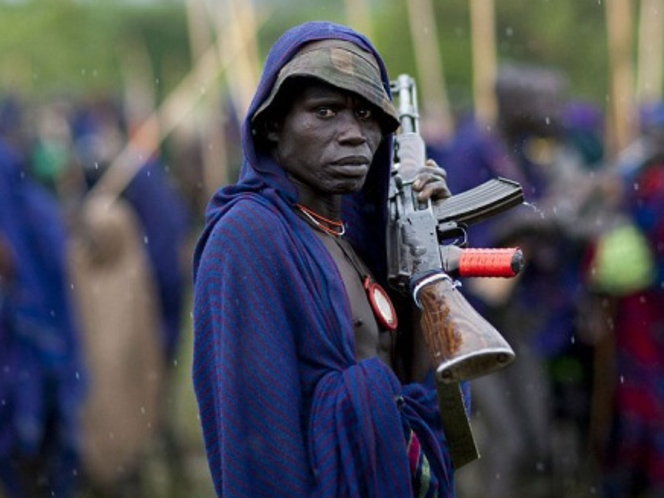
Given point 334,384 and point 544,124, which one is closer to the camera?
point 334,384

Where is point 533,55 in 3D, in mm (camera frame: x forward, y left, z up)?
(14583, -1874, 1796)

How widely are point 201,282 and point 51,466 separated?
4.64 m

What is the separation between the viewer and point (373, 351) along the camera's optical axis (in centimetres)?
341

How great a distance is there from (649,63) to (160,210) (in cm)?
312

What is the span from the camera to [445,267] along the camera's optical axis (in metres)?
3.45

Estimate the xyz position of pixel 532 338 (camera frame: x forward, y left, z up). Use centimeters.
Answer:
(782, -99, -45)

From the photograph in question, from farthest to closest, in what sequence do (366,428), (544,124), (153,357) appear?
(153,357) → (544,124) → (366,428)

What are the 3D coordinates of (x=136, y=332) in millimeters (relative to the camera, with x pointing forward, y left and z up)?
(9085, 1124, -481)

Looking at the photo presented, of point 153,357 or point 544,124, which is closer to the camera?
point 544,124

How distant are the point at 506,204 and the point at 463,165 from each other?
3635mm

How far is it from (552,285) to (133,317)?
248 centimetres

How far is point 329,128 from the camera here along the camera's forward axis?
3325 mm

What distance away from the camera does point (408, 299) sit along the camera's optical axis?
359 cm

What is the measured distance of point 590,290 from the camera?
817 centimetres

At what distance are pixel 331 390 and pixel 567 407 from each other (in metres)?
5.52

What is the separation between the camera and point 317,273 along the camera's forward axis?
332cm

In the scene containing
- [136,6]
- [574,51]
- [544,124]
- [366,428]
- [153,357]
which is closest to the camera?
[366,428]

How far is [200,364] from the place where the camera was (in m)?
3.36

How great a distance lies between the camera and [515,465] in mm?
7387

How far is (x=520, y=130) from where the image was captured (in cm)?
783

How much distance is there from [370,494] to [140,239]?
641 cm
